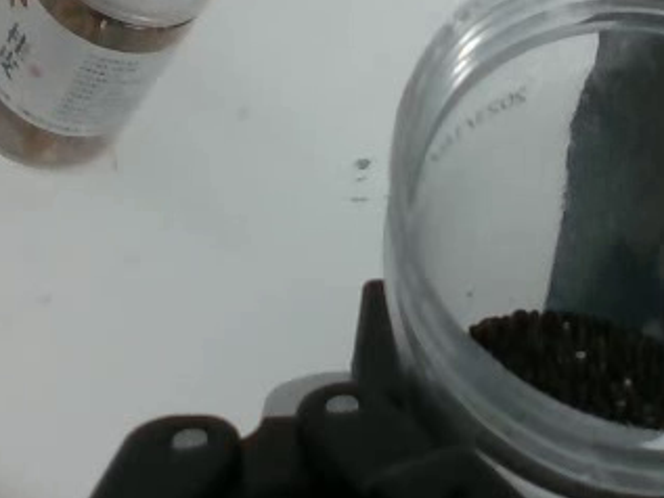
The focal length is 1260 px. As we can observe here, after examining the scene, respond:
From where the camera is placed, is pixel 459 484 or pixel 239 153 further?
pixel 239 153

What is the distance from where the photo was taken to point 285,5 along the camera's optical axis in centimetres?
60.6

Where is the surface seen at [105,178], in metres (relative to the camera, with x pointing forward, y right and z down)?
(0.517, -0.091, -0.029)

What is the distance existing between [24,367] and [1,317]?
21 millimetres

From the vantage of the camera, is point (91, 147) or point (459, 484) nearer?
point (459, 484)

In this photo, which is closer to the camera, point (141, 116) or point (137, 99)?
point (137, 99)

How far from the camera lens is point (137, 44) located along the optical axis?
1.434 feet

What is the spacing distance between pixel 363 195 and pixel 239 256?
0.075 m

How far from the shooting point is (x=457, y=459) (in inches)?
4.80

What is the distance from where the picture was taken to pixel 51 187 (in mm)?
503

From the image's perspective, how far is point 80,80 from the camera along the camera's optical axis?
1.483 ft

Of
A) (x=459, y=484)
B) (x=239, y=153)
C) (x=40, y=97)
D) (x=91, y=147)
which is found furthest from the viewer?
(x=239, y=153)

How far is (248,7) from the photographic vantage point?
0.594 metres

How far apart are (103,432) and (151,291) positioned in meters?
0.061

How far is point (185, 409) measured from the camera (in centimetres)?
48.7

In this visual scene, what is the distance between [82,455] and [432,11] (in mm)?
309

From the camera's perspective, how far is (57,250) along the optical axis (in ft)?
1.616

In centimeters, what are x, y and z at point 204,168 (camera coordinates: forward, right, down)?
(54.1, -5.4, -3.4)

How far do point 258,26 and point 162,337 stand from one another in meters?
0.171

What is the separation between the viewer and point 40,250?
48.9cm

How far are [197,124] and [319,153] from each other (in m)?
0.059

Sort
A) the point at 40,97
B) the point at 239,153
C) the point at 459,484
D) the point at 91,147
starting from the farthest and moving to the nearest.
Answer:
1. the point at 239,153
2. the point at 91,147
3. the point at 40,97
4. the point at 459,484

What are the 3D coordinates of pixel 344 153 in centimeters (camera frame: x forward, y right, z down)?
(58.1, 0.6, -4.4)
